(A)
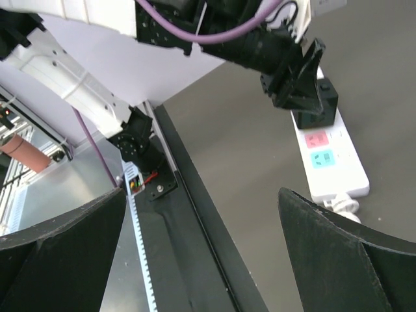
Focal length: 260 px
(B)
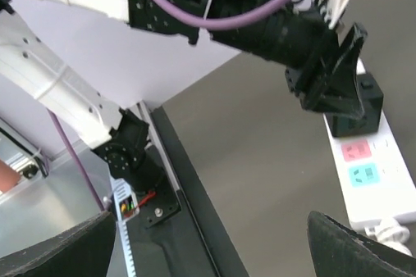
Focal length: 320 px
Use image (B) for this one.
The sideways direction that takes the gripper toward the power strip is right.
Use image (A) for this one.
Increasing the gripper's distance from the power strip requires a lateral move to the left.
